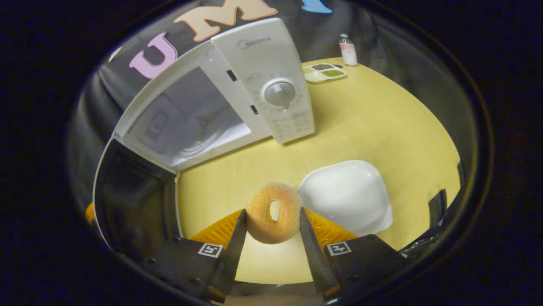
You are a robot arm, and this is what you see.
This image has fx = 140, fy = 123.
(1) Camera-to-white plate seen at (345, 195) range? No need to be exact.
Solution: It's about 19 cm away.
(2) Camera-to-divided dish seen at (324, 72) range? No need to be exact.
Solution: It's about 37 cm away.
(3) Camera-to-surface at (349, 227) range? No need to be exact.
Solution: It's about 17 cm away.
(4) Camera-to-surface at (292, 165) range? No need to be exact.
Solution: It's about 26 cm away.
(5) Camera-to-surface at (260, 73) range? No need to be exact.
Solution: It's about 14 cm away.
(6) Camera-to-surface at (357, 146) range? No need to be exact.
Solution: It's about 23 cm away.
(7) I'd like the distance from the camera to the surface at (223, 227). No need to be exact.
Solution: The depth is 10 cm.
